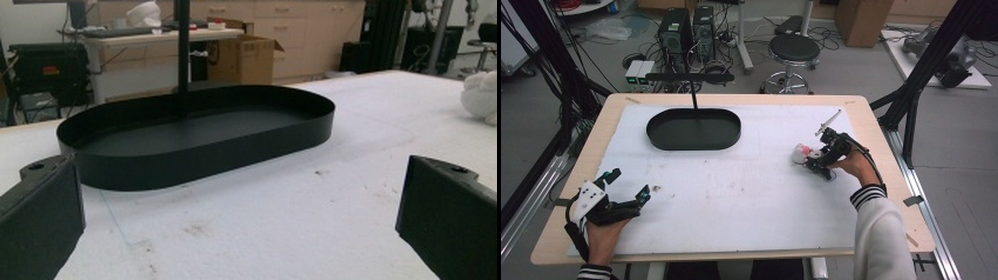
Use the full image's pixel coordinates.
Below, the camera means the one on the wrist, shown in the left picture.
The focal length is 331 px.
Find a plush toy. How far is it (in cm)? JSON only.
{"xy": [493, 91], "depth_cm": 38.0}
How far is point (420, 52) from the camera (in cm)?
334.1
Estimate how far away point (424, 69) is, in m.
3.383
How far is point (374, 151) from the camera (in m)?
0.324
